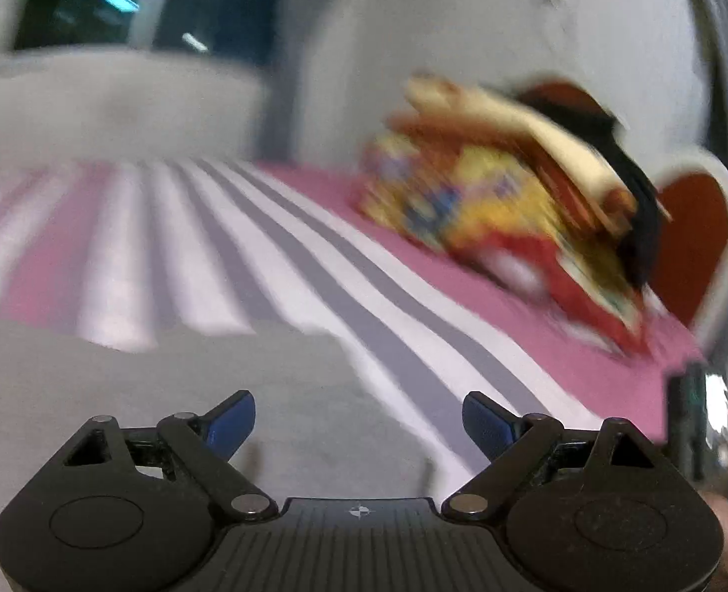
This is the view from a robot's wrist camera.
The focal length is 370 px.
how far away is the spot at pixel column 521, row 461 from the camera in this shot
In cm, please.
7.3 cm.
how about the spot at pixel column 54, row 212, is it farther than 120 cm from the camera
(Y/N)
N.
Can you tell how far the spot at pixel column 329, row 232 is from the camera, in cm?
66.5 cm.
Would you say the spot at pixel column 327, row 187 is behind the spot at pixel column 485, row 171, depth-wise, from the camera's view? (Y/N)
Y.
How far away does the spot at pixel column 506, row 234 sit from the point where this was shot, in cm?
60.9 cm.
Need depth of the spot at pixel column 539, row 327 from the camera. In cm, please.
54.5 cm.
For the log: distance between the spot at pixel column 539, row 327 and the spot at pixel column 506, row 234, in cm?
17.1 cm.
